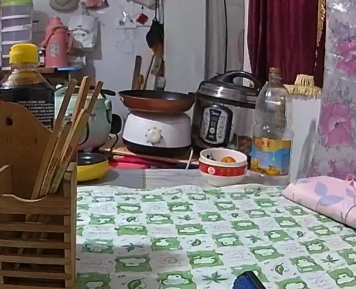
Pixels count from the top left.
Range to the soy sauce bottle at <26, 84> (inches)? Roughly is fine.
about 12 in
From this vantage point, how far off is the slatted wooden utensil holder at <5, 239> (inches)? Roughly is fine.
about 10 in
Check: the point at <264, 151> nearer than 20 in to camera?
no
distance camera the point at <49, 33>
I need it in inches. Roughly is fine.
about 78 in
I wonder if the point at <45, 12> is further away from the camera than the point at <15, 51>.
yes
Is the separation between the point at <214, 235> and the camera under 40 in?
yes
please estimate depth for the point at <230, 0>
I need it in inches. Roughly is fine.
about 90 in
